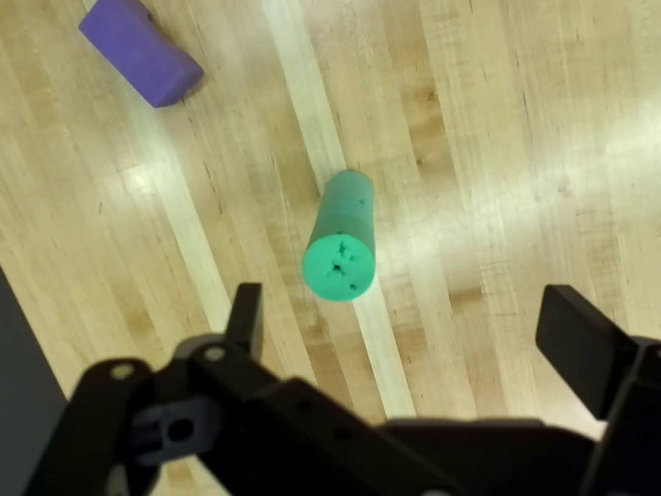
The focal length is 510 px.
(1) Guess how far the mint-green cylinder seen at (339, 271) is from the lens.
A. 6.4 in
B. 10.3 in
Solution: B.
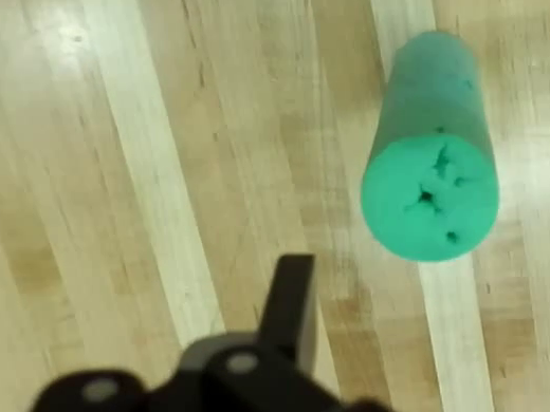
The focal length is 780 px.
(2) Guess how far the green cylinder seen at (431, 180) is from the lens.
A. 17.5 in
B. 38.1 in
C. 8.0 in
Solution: C.
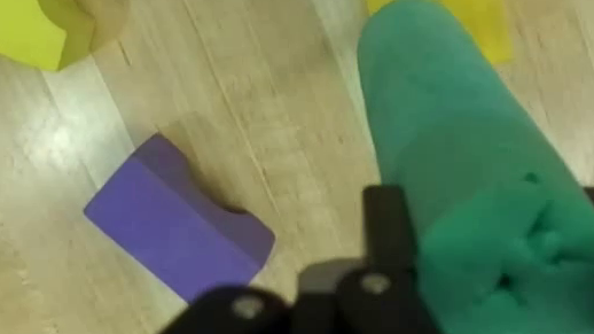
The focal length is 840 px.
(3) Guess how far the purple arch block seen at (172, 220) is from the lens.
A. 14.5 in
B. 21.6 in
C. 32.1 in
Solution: A.
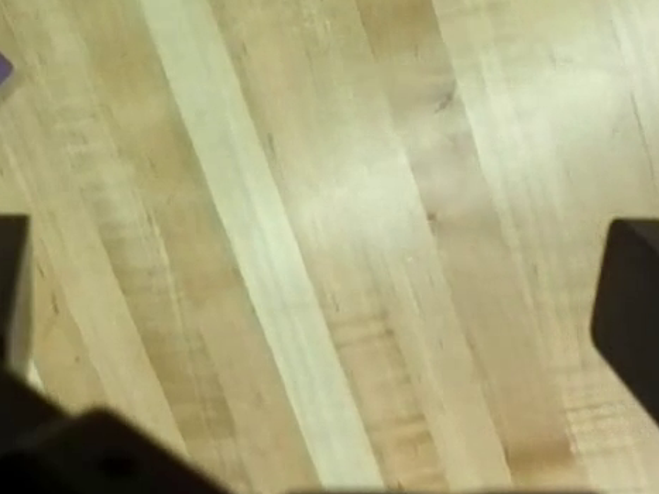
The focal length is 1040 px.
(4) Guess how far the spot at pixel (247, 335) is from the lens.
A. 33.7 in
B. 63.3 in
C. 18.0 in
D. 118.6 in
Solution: C.
